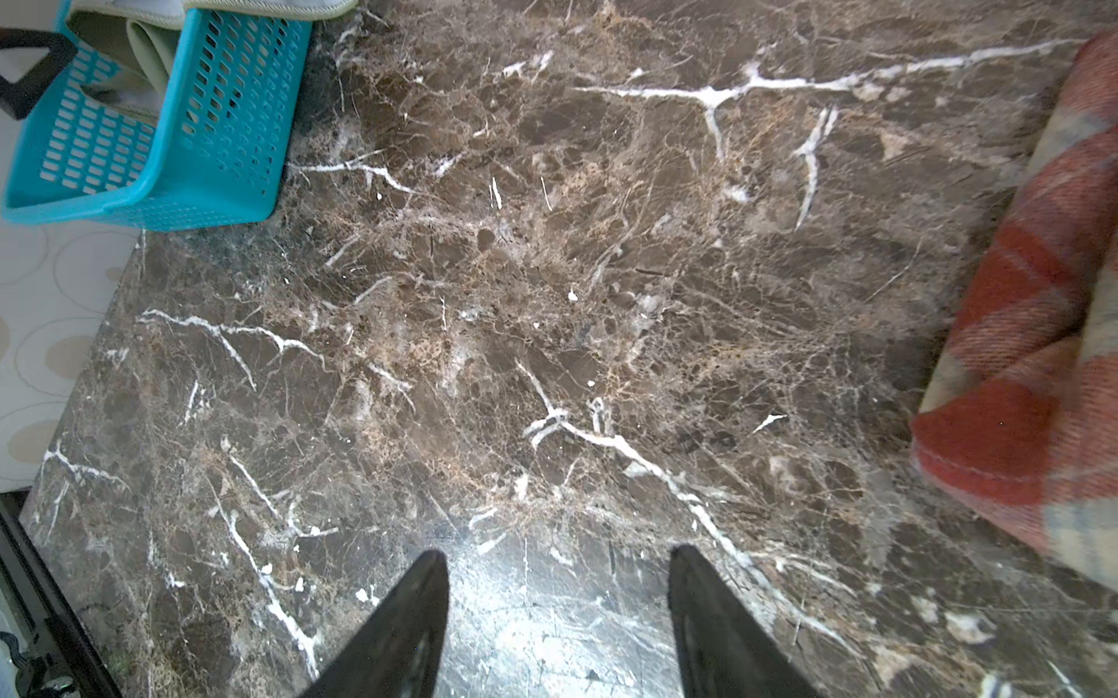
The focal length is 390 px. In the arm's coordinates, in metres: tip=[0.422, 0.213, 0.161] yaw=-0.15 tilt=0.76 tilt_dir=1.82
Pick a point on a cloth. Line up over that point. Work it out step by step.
Cloth: pixel (1015, 425)
Going straight down, the gripper lands at: (644, 493)
Offset right in the picture ~ 0.146 m
Offset up in the picture ~ 0.032 m
Picture right, in the arm's axes = (cos(yaw), sin(yaw)) = (cos(-0.15), sin(-0.15)) = (0.989, -0.149)
Picture up, in the arm's axes = (-sin(yaw), cos(yaw)) = (0.149, 0.989)
Move = offset right * picture right + offset up * picture up = 0.146 * (0.989, -0.149) + 0.032 * (0.149, 0.989) = (0.149, 0.010) m
New position = tip + move = (0.422, 0.213) + (0.149, 0.010) = (0.571, 0.223) m
Length of the move = sqrt(0.149**2 + 0.010**2) = 0.149 m
Already lined up (within 0.02 m)? 0.149 >= 0.02, so no
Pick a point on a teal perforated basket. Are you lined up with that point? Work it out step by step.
Teal perforated basket: pixel (192, 173)
Going straight down, the gripper lands at: (644, 493)
Offset right in the picture ~ -0.331 m
Offset up in the picture ~ 0.225 m
Picture right, in the arm's axes = (cos(yaw), sin(yaw)) = (cos(-0.15), sin(-0.15)) = (0.989, -0.149)
Picture up, in the arm's axes = (-sin(yaw), cos(yaw)) = (0.149, 0.989)
Move = offset right * picture right + offset up * picture up = -0.331 * (0.989, -0.149) + 0.225 * (0.149, 0.989) = (-0.294, 0.272) m
New position = tip + move = (0.422, 0.213) + (-0.294, 0.272) = (0.128, 0.485) m
Length of the move = sqrt((-0.294)**2 + 0.272**2) = 0.401 m
Lined up (within 0.02 m)? 0.401 >= 0.02, so no
